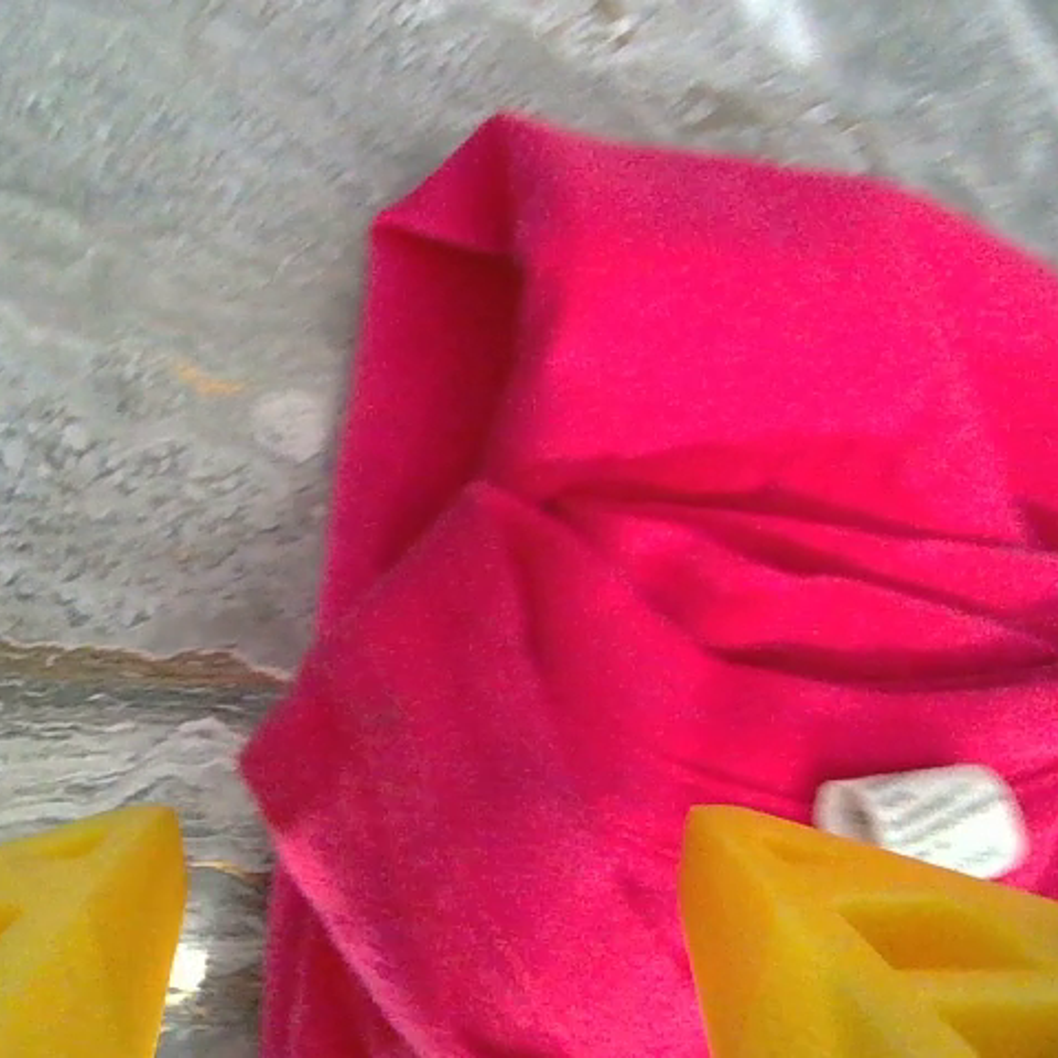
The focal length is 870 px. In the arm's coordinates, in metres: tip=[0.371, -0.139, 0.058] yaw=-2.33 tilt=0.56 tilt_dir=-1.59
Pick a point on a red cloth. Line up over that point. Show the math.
Red cloth: pixel (724, 505)
Spot straight below the gripper: (314, 743)
Offset right in the picture ≈ 0.054 m
Offset up in the picture ≈ 0.036 m
Picture right, in the arm's axes = (cos(yaw), sin(yaw)) = (cos(-2.33), sin(-2.33)) = (-0.688, -0.725)
Picture up, in the arm's axes = (-sin(yaw), cos(yaw)) = (0.725, -0.688)
Move = offset right × picture right + offset up × picture up = 0.054 × (-0.688, -0.725) + 0.036 × (0.725, -0.688) = (-0.011, -0.064) m
Target = tip + move = (0.371, -0.139) + (-0.011, -0.064) = (0.360, -0.203) m
Distance to move = √((-0.011)² + (-0.064)²) = 0.065 m
Lined up before the move (within 0.02 m)? 0.065 ≥ 0.02, so no
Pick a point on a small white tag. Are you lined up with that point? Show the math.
Small white tag: pixel (948, 816)
Spot straight below the gripper: (314, 743)
Offset right in the picture ≈ 0.077 m
Offset up in the picture ≈ -0.007 m
Picture right, in the arm's axes = (cos(yaw), sin(yaw)) = (cos(-2.33), sin(-2.33)) = (-0.688, -0.725)
Picture up, in the arm's axes = (-sin(yaw), cos(yaw)) = (0.725, -0.688)
Move = offset right × picture right + offset up × picture up = 0.077 × (-0.688, -0.725) + (-0.007) × (0.725, -0.688) = (-0.058, -0.051) m
Target = tip + move = (0.371, -0.139) + (-0.058, -0.051) = (0.313, -0.190) m
Distance to move = √((-0.058)² + (-0.051)²) = 0.077 m
Lined up (within 0.02 m)? 0.077 ≥ 0.02, so no
